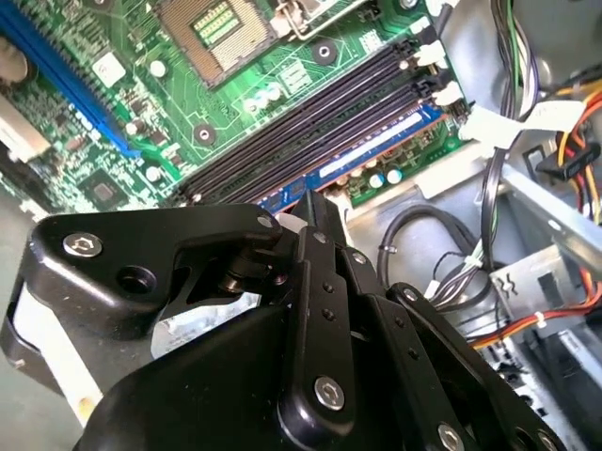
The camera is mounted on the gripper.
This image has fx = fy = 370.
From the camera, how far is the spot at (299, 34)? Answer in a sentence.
From the viewpoint of this photo, the spot at (299, 34) is 17.2 cm away.
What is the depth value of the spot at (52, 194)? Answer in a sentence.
The depth of the spot at (52, 194) is 21.6 cm.
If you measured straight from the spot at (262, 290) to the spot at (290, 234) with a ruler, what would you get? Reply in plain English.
Straight-line distance, the spot at (262, 290) to the spot at (290, 234): 2.4 cm.
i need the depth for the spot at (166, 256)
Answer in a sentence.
The camera sees the spot at (166, 256) at a depth of 7.9 cm.
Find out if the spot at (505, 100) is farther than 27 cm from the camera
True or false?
False.
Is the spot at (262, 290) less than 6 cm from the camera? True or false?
False.
